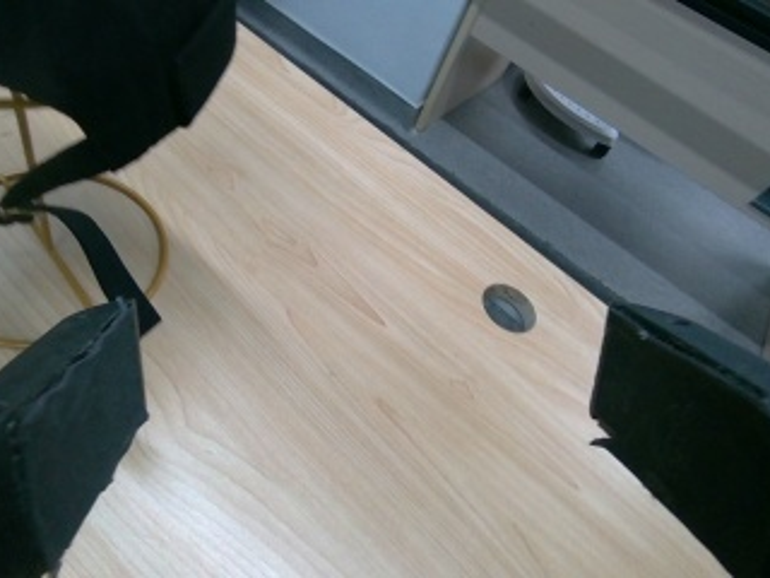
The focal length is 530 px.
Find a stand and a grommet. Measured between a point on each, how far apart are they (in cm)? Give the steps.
Stand: at (37, 256), depth ≈ 36.1 cm
Grommet: at (508, 304), depth ≈ 44.9 cm
Difference across the image ≈ 36.0 cm
Depth difference = 44.9 - 36.1 = 8.8 cm
Total distance = √(difference across the image² + depth difference²) = √(36.0² + 8.8²) = 37.1 cm
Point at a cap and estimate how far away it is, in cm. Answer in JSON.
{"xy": [18, 59], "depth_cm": 18.3}
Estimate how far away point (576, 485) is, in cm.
36.3
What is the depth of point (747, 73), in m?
1.08
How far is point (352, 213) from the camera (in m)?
0.46
